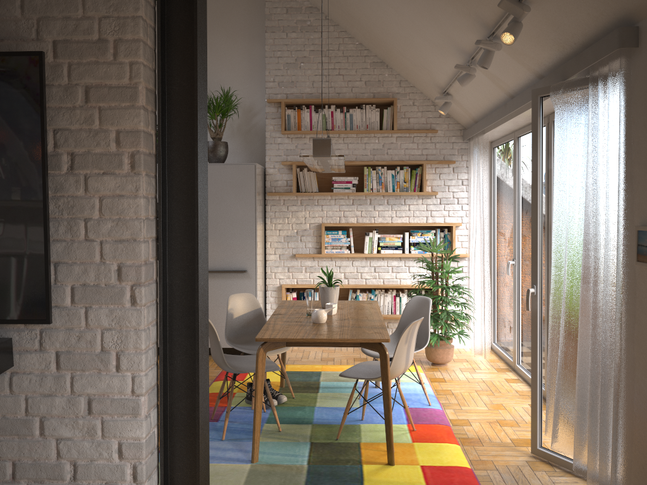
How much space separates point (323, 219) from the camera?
621 centimetres

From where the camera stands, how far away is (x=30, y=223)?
1.72 m

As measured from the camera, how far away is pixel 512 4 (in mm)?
3083

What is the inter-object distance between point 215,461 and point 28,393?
1785 mm

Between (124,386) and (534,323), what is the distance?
2.51 m

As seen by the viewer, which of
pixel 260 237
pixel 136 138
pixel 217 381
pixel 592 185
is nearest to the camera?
pixel 136 138

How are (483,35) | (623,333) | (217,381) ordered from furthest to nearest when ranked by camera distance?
(217,381)
(483,35)
(623,333)

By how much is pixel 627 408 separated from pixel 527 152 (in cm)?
278

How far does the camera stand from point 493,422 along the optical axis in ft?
13.1

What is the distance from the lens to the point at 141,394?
1.80 m

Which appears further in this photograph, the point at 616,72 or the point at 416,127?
the point at 416,127

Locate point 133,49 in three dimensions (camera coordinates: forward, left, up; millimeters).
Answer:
(1780, 606, 538)

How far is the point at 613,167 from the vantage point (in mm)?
2761

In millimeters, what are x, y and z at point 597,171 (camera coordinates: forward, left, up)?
(2904, -1421, 245)

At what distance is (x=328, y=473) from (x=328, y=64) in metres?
4.36

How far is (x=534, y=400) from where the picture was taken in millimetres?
3416

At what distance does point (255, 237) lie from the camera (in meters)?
5.74

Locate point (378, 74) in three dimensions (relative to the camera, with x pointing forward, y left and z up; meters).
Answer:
(6.16, -0.61, 1.58)

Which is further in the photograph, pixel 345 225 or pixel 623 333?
pixel 345 225

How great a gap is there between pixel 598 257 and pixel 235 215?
3.68 m

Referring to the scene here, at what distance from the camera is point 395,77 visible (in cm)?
616

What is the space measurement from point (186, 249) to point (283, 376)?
3032 millimetres

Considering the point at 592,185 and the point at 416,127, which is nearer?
the point at 592,185
